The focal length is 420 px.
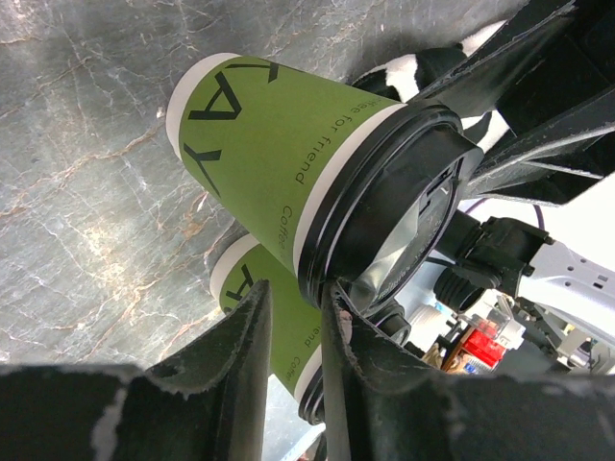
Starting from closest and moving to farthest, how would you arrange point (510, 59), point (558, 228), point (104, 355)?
point (510, 59), point (104, 355), point (558, 228)

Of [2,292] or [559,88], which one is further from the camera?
[559,88]

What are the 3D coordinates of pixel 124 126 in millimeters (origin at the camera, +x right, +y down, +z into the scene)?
(-78, -45, 176)

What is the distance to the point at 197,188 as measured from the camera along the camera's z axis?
0.748 ft

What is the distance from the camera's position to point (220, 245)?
0.890 feet

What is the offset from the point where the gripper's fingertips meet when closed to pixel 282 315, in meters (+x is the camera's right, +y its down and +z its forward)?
(-0.010, 0.030, 0.093)

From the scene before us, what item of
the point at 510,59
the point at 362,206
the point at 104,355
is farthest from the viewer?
the point at 104,355

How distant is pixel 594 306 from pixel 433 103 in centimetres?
40.8

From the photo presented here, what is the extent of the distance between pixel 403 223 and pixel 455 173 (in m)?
0.029

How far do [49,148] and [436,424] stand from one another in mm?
172

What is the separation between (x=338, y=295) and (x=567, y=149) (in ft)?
0.473

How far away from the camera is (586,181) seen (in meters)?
0.202

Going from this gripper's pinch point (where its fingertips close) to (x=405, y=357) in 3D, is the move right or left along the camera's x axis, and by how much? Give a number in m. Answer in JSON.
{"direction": "right", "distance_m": 0.024}

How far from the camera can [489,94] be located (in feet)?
0.702

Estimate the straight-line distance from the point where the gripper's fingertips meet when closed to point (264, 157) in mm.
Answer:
47

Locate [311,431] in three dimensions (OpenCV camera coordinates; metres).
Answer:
(0.007, 0.371, 0.762)

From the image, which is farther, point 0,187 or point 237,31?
point 237,31

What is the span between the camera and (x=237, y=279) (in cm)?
26.5

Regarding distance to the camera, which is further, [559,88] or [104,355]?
[104,355]

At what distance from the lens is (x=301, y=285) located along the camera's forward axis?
14.6 centimetres

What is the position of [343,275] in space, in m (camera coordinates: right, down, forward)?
(0.012, 0.015, 0.137)

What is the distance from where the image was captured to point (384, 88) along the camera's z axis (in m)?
0.276

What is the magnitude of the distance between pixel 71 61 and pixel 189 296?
0.167 m

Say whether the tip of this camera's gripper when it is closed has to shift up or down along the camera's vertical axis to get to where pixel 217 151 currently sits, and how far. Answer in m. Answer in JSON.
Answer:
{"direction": "up", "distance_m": 0.051}

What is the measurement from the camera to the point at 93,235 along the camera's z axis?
0.634 ft

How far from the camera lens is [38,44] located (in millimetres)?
136

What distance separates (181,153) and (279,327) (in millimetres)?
113
